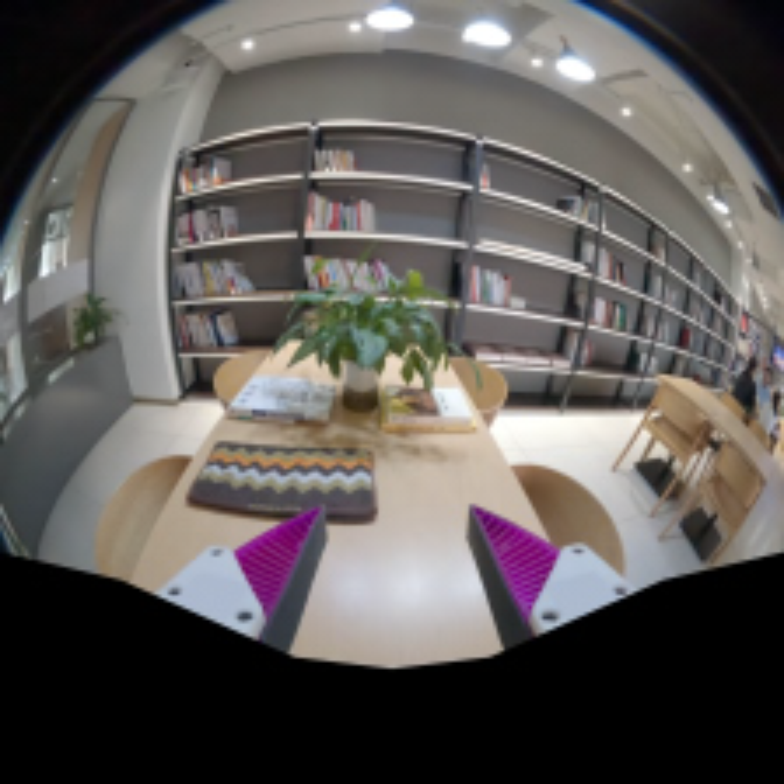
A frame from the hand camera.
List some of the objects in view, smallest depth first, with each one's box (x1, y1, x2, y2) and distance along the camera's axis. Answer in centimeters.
- wooden table: [133, 399, 546, 665]; 36.5 cm
- zigzag patterned mat: [189, 441, 378, 522]; 50.1 cm
- potted green plant: [273, 245, 462, 413]; 56.1 cm
- wooden chair: [511, 466, 626, 574]; 58.7 cm
- book: [228, 374, 336, 424]; 73.3 cm
- book: [382, 385, 476, 430]; 73.9 cm
- wooden chair: [452, 357, 508, 427]; 106.6 cm
- wooden chair: [214, 350, 270, 406]; 107.2 cm

